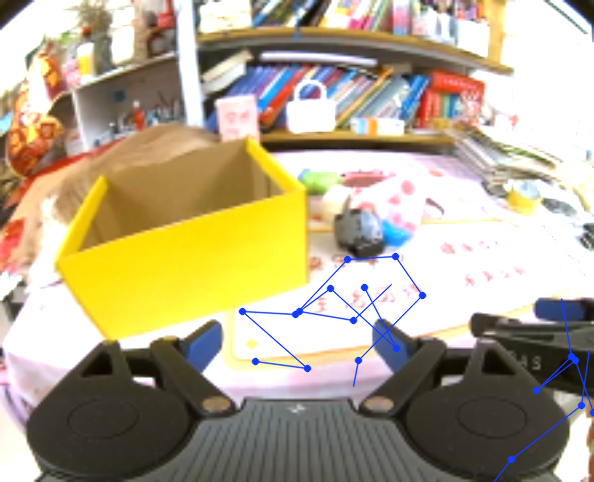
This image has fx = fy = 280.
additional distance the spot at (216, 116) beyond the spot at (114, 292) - 0.46m.
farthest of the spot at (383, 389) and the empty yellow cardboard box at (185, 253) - The empty yellow cardboard box at (185, 253).
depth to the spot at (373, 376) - 0.22m.
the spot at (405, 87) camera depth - 0.65m.
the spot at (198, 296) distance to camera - 0.26m.
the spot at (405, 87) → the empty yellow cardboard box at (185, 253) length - 0.76m.
